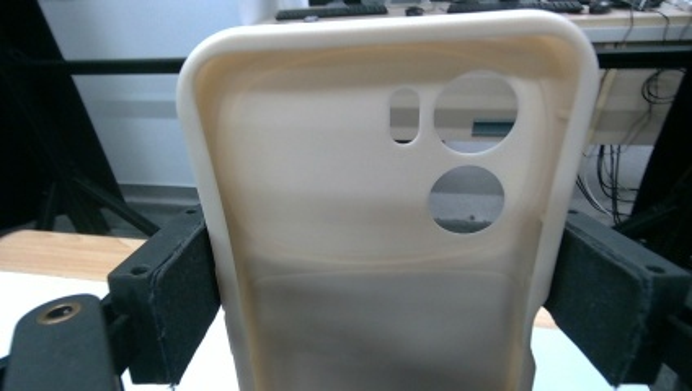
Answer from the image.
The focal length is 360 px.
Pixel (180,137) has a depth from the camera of 1521 millimetres.
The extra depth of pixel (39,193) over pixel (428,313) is 1262 millimetres.
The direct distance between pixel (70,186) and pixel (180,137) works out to 435 millimetres.
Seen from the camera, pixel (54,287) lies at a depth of 414 millimetres.
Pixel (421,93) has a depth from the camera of 67 millimetres.
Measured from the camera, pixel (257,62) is 65 millimetres away.
